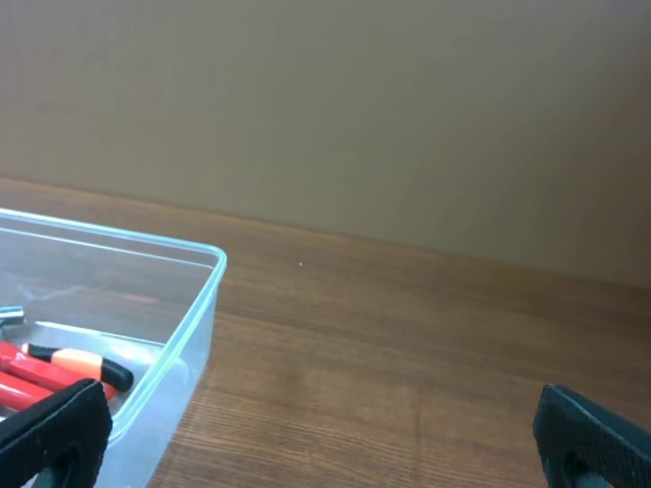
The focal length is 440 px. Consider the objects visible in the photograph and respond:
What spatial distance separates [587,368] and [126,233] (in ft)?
1.474

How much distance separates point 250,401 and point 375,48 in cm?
43.0

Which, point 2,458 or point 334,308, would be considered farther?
point 334,308

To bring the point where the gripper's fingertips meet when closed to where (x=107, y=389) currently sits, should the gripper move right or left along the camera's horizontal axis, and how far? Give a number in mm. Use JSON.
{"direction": "left", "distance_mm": 156}

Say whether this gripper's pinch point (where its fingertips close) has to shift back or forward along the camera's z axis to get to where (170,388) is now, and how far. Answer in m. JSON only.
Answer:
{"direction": "forward", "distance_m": 0.163}

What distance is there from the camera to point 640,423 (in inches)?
14.92

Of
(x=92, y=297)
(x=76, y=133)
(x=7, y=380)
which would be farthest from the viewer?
(x=76, y=133)

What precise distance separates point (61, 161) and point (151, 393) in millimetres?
570

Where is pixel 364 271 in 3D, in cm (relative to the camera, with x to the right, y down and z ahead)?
(4.8, 3.5, 55.3)

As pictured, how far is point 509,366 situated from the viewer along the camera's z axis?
423 mm

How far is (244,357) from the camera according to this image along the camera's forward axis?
38.0cm

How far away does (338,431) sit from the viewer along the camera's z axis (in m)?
0.323

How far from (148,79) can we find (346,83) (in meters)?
0.265

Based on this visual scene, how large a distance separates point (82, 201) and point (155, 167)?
0.112 m

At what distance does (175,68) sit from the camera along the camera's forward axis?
572 mm

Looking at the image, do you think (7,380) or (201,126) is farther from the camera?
(201,126)

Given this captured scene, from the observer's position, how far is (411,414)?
0.349 metres

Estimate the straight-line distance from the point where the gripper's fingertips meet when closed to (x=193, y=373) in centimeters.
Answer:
25.5

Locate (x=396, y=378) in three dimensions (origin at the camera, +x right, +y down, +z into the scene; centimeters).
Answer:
(6.2, 11.8, 38.4)

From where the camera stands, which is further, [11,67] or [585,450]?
[11,67]

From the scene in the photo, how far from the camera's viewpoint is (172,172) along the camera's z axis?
2.082 feet

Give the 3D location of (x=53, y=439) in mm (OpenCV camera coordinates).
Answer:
(-47, 34, 76)

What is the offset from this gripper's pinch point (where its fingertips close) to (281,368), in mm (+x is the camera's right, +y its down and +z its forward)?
(-37, 71, 280)

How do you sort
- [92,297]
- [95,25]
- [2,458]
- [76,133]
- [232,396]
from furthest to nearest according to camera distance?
1. [76,133]
2. [95,25]
3. [92,297]
4. [232,396]
5. [2,458]

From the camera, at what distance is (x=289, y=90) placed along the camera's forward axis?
569 millimetres

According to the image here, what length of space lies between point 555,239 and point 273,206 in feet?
1.319

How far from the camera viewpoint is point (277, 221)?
64.9 cm
